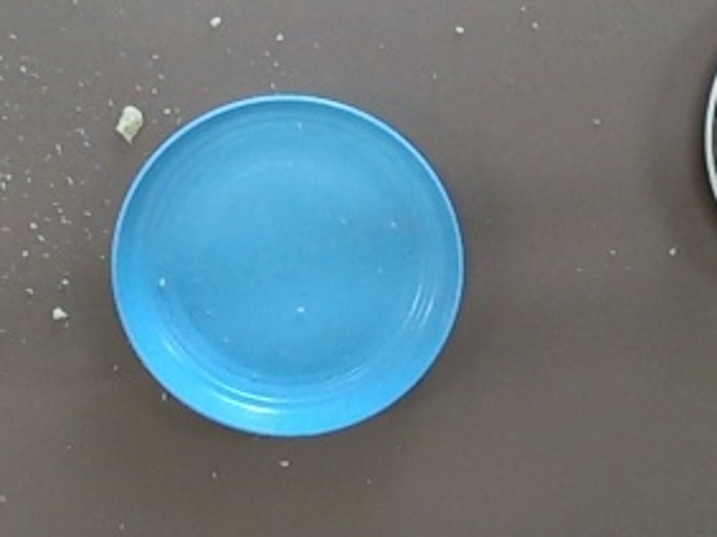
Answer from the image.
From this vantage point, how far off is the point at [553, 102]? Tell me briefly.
Approximately 0.561 m.
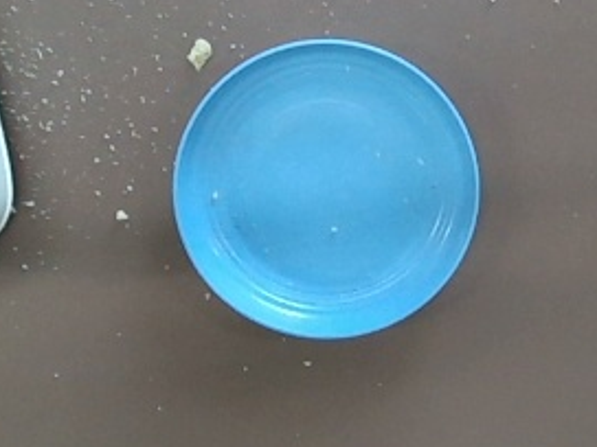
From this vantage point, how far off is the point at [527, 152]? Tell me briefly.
Approximately 0.561 m.
